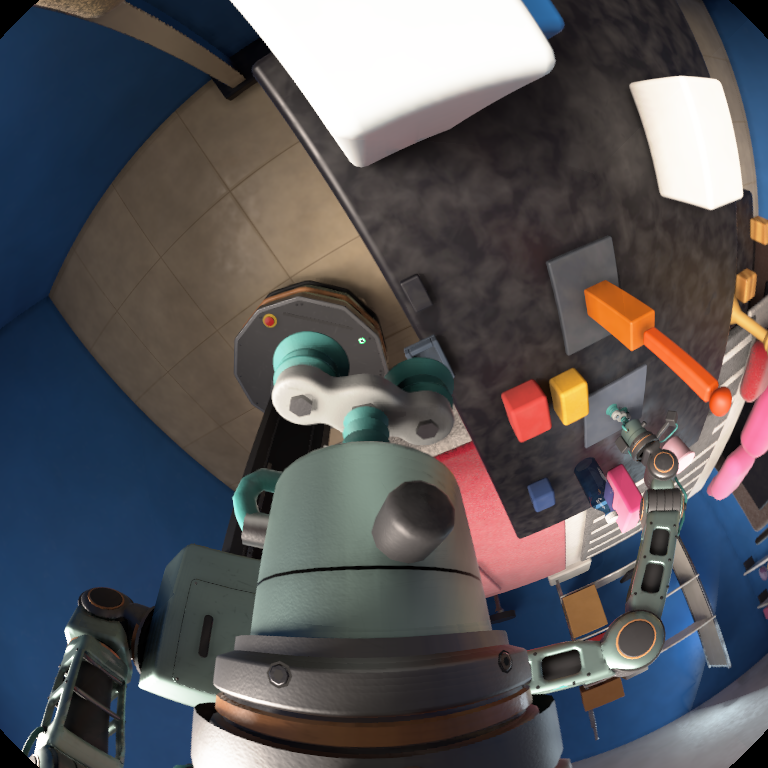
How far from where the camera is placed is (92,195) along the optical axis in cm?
69.4

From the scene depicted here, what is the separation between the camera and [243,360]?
101.6 centimetres

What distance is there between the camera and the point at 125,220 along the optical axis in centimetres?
85.9

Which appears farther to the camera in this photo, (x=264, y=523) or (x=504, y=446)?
(x=504, y=446)

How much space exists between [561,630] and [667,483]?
379.9 centimetres

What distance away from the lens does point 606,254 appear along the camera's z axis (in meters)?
0.366

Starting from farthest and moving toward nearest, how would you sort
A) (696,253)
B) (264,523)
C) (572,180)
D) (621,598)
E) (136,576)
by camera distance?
(621,598)
(136,576)
(696,253)
(572,180)
(264,523)

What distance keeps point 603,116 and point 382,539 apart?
0.554 m

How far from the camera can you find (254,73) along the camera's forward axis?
22.3 cm

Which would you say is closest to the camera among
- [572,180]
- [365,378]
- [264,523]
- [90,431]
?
[264,523]

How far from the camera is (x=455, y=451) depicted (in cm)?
96.5

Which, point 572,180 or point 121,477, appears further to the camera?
point 121,477

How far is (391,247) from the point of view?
0.378m

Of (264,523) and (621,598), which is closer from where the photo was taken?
(264,523)

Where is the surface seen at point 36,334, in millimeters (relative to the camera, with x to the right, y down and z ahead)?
(-1794, -256, 859)

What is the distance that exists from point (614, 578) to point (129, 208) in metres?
4.841

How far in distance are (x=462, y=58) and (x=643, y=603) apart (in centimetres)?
60.0

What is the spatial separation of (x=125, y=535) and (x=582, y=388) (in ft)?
6.130

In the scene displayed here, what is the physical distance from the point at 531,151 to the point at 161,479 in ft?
6.623

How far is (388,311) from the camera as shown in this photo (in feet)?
3.977

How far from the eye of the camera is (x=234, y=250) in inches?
40.09

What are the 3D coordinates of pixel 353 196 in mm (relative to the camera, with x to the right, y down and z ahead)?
(-38, -232, 336)

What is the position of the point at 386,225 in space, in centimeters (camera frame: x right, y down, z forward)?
(0.3, -20.1, 36.0)
